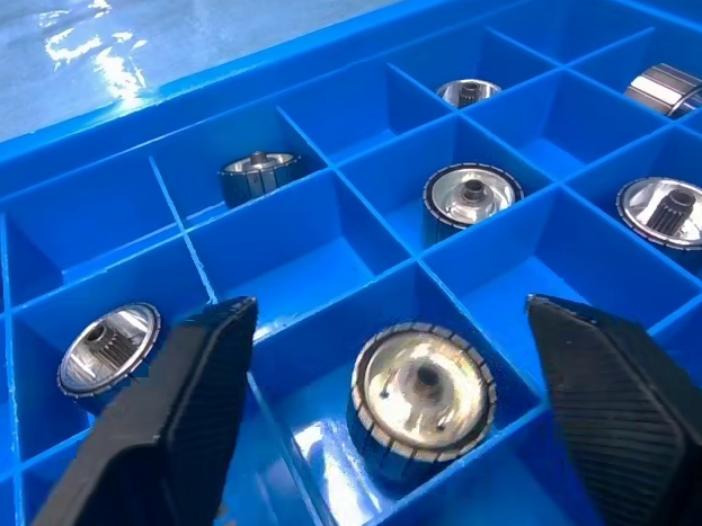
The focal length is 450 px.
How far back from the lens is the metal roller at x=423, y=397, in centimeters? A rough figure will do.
It's 11 centimeters away.
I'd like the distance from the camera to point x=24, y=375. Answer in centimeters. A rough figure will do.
Roughly 12 centimeters from the viewpoint.
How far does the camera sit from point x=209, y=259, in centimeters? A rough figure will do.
I'd estimate 16 centimeters.
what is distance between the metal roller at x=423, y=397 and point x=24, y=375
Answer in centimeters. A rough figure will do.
That's roughly 11 centimeters.
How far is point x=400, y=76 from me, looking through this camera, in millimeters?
Close to 200 millimeters.
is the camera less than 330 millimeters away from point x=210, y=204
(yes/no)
Yes.
